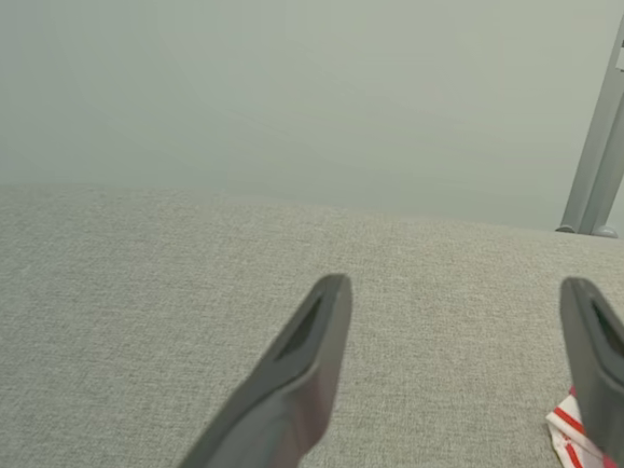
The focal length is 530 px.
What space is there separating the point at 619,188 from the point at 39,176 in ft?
2.701

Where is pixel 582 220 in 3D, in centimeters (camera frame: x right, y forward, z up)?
(40.0, 72.2, 2.3)

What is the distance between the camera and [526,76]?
25.35 inches

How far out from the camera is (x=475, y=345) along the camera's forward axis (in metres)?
0.282

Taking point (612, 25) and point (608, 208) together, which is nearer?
point (612, 25)

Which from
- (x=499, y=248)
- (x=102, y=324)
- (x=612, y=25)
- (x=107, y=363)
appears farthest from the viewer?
(x=612, y=25)

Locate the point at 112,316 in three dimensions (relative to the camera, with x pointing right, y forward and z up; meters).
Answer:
(-0.105, 0.310, -0.045)

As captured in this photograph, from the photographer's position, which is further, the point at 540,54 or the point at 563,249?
the point at 540,54

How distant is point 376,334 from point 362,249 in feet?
0.323

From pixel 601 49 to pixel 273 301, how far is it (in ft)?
1.827

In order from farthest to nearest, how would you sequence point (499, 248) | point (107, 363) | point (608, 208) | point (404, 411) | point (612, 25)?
point (608, 208)
point (612, 25)
point (499, 248)
point (107, 363)
point (404, 411)

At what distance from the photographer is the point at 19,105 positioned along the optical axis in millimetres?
780

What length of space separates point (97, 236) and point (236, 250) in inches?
3.73

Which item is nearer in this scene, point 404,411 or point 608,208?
point 404,411

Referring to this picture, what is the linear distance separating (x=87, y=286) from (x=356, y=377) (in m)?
0.171

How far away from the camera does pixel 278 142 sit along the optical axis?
2.432ft

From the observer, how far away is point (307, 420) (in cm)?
8.2

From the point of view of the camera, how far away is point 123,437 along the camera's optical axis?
0.779 feet

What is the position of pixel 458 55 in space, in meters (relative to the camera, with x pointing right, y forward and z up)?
(0.183, 0.649, 0.226)

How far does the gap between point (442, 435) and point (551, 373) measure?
7.7 centimetres

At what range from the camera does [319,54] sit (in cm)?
67.9

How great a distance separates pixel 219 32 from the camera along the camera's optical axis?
2.265ft

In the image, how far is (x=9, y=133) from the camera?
2.633ft
